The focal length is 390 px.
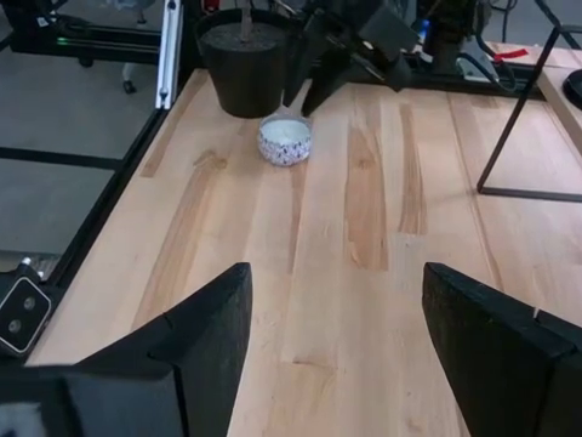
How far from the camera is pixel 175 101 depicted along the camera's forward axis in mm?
530

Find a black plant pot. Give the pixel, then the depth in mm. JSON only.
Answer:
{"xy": [245, 71], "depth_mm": 450}

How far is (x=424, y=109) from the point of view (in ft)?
1.749

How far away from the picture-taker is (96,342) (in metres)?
0.309

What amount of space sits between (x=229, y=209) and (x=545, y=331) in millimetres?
357

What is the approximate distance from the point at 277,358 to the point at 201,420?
244mm

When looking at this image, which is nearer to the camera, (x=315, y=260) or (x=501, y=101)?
(x=315, y=260)

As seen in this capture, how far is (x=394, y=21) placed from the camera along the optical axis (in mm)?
337

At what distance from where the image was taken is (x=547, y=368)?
0.059 m

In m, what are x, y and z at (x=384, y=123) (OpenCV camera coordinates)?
(0.123, -0.124, 0.511)

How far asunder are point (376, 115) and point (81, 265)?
38.4 cm

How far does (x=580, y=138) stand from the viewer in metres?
0.267

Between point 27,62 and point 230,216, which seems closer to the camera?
point 230,216

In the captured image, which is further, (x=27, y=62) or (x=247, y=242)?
(x=27, y=62)

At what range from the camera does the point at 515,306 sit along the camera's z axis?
7.7 cm

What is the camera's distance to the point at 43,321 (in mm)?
308

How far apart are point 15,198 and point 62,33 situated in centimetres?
120.2

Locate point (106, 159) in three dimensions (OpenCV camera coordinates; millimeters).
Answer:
(-781, -249, 1712)
